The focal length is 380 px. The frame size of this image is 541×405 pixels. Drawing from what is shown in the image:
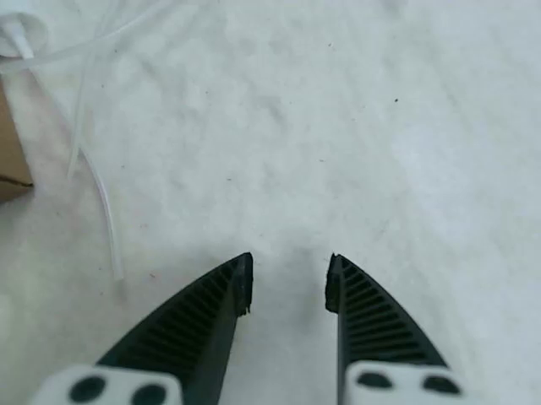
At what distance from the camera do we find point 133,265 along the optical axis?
183mm

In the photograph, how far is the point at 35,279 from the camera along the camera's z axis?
18.2 cm

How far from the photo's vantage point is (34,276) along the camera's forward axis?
0.18 m

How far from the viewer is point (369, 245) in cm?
18.9

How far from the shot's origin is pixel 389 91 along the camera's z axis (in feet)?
0.66

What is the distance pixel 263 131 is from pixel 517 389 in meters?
0.18

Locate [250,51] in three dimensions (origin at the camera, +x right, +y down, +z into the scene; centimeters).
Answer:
(-1.4, -7.9, 20.0)

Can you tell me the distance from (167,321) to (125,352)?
0.042 ft

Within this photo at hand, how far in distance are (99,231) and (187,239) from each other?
4.2 cm

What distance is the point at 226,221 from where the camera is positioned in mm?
189

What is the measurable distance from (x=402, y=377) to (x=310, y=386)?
0.386 feet

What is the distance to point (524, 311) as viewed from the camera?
0.614 feet

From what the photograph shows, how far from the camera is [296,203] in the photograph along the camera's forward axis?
0.19 metres

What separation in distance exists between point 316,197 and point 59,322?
13.6 cm

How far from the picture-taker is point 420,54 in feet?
0.67

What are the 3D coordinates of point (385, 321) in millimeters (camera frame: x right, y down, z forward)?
(28, 30, 98)

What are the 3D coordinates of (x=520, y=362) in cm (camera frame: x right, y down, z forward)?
(11.8, 7.7, 18.5)

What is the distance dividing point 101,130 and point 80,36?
0.05 meters
